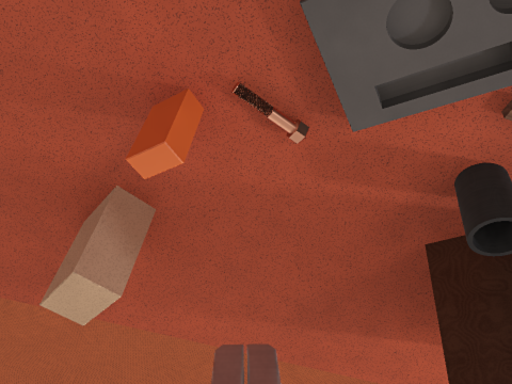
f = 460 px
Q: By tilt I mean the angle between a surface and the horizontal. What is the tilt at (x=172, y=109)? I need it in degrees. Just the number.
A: 90
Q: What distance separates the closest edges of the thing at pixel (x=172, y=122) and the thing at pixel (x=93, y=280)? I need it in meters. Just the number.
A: 0.098
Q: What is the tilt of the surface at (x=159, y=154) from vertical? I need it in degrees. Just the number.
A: 90
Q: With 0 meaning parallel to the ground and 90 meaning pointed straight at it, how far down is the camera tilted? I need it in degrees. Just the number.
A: 45
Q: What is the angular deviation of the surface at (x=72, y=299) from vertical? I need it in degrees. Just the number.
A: 90
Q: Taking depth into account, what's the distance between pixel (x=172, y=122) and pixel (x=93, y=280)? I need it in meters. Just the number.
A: 0.152
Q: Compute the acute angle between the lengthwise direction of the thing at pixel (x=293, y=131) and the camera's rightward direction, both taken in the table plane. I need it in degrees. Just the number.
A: 36
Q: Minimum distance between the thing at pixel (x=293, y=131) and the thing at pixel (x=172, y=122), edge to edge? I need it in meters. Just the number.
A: 0.032
